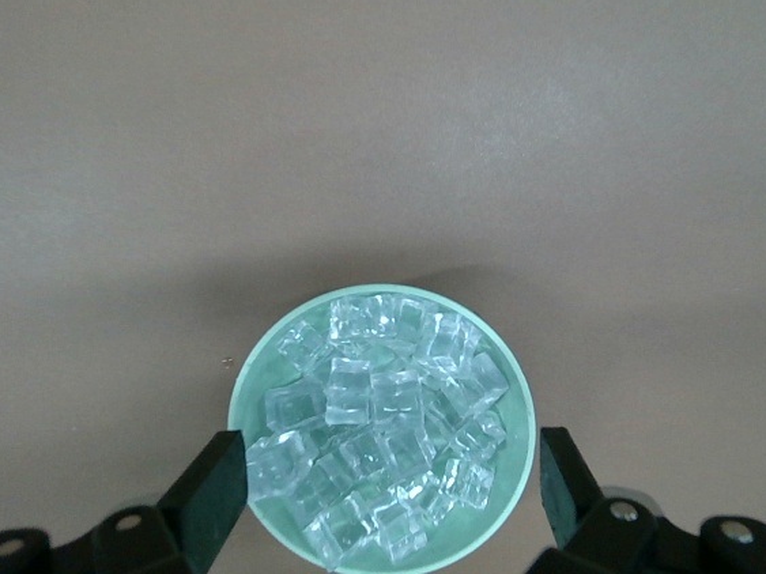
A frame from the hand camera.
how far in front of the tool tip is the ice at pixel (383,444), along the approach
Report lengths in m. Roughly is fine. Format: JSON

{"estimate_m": 0.08}

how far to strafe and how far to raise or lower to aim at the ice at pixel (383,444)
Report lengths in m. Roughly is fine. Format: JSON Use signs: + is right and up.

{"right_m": -0.01, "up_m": -0.04}

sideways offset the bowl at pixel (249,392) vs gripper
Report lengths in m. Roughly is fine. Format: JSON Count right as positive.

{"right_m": -0.07}

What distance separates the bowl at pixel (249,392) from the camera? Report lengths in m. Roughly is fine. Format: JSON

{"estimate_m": 0.24}

